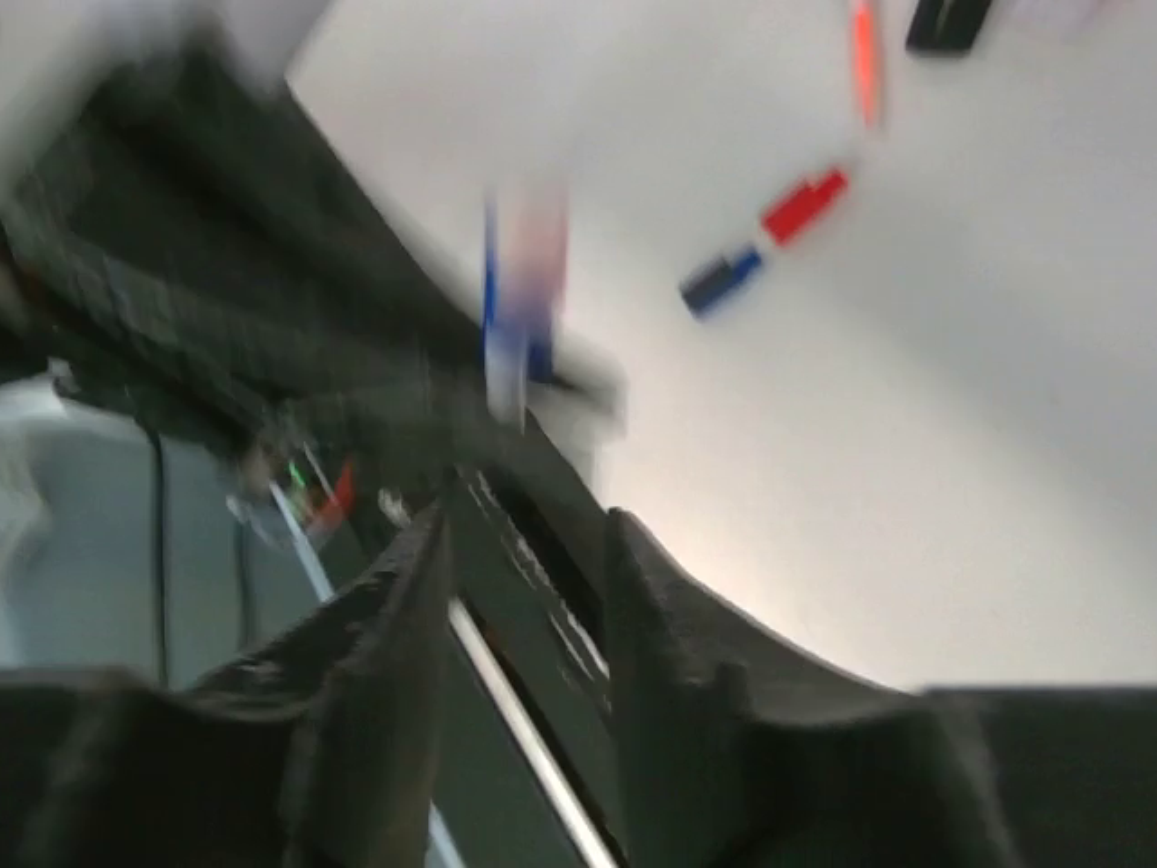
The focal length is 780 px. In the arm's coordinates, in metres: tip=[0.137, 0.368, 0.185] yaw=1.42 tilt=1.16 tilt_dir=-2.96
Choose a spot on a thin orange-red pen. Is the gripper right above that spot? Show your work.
Thin orange-red pen: pixel (872, 113)
Where the gripper would land: (821, 538)
Error right in the image ≈ 0.029 m
Error up in the image ≈ 0.164 m
Image right, in the arm's axes = (cos(yaw), sin(yaw)) = (cos(1.42), sin(1.42)) = (0.150, 0.989)
Image up, in the arm's axes = (-sin(yaw), cos(yaw)) = (-0.989, 0.150)
Move = error right · image right + error up · image up = 0.029 · (0.150, 0.989) + 0.164 · (-0.989, 0.150) = (-0.158, 0.053) m
Target = tip + move = (0.137, 0.368) + (-0.158, 0.053) = (-0.021, 0.421) m
Distance to move = √((-0.158)² + 0.053²) = 0.167 m
Lined up (within 0.02 m)? 0.167 ≥ 0.02, so no
